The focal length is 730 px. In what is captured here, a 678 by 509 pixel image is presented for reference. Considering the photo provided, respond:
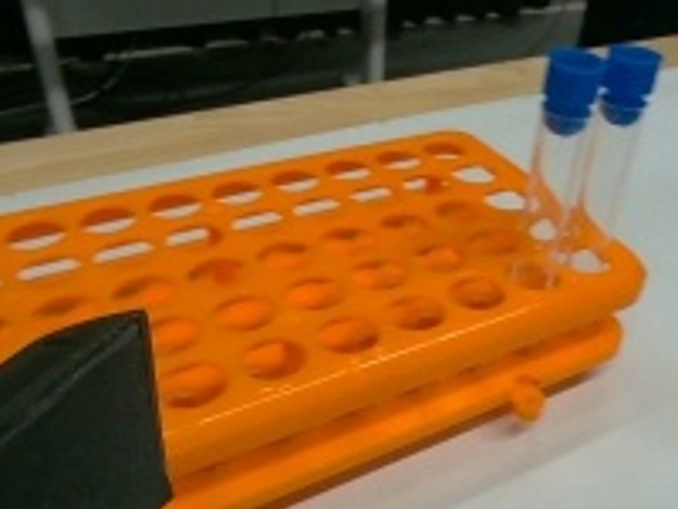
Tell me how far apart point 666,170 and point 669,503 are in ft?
0.789

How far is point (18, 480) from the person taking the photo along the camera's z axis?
0.216ft

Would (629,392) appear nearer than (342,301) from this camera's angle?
No

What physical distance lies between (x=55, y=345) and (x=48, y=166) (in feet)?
1.237

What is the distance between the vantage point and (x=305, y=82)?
6.850ft

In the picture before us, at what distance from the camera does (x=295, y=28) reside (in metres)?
2.301

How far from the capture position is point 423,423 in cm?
22.2

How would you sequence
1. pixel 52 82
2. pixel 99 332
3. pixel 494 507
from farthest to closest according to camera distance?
pixel 52 82
pixel 494 507
pixel 99 332

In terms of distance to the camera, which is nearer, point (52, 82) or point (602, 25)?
point (602, 25)

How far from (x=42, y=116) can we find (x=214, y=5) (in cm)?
52.3

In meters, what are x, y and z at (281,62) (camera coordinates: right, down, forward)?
(-0.153, -0.547, 2.196)

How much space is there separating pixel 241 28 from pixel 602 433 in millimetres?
2155

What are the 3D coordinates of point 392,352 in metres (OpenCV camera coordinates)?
(0.016, 0.028, 0.206)

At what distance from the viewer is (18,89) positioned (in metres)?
2.046

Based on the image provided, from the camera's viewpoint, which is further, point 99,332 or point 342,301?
point 342,301

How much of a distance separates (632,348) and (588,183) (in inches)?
3.66

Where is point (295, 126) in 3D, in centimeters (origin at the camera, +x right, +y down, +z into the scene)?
(-2.5, -8.0, 48.2)

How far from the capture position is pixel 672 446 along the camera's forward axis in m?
0.235

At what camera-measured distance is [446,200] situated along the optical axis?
0.906ft

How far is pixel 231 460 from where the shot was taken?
0.655ft

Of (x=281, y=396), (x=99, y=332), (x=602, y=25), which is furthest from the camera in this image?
(x=602, y=25)

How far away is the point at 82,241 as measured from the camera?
25.2cm

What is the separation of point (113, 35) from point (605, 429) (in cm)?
208.7
